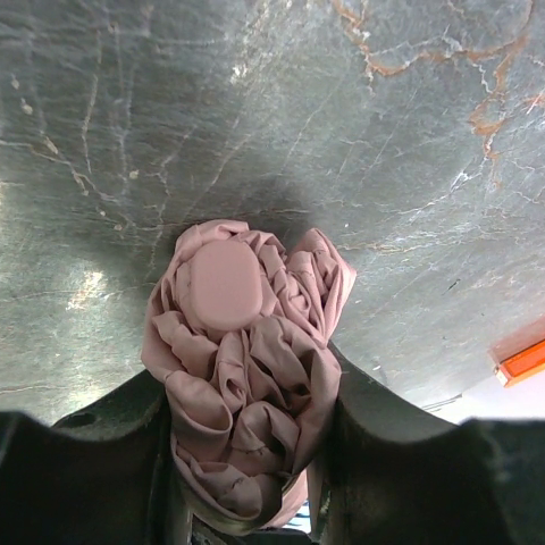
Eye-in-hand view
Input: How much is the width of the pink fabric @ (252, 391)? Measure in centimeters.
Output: 4.3
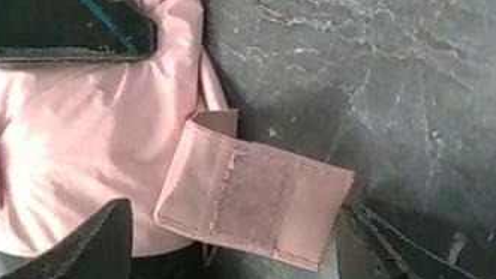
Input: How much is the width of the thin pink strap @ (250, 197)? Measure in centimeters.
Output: 2.6
